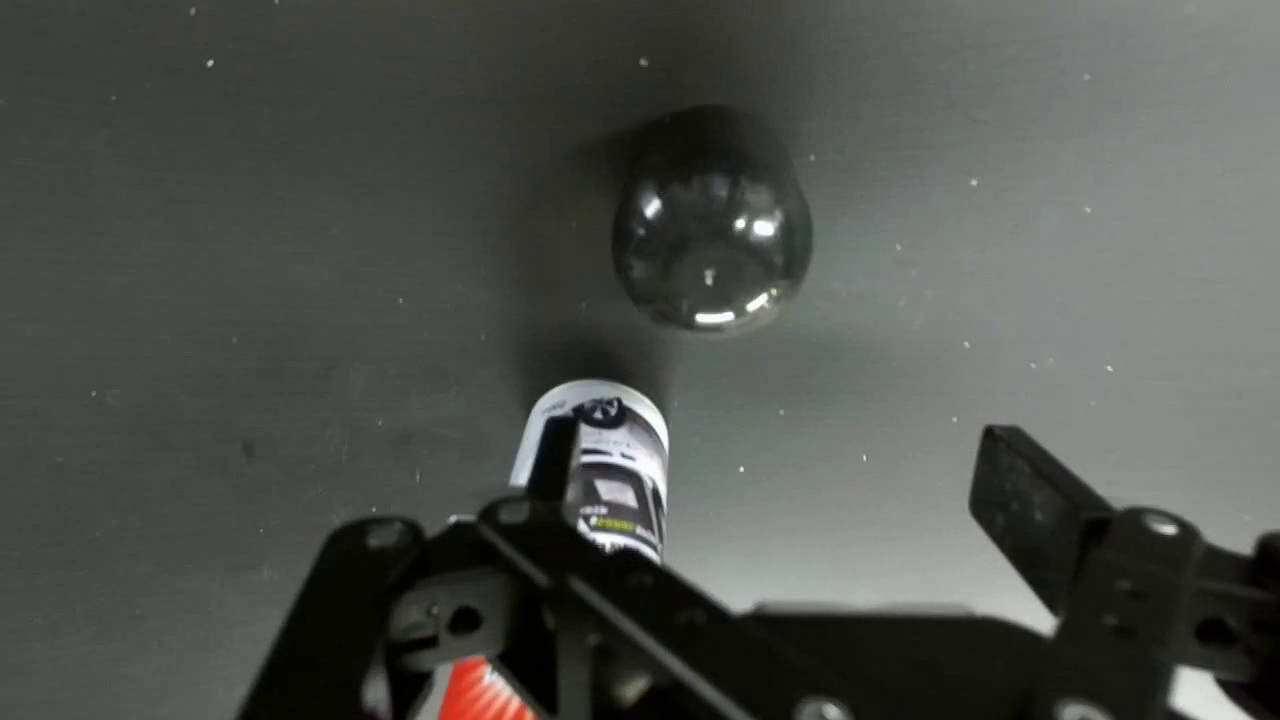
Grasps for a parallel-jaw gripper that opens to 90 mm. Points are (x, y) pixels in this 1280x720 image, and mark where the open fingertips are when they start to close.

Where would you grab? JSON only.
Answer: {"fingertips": [[574, 238], [846, 218]]}

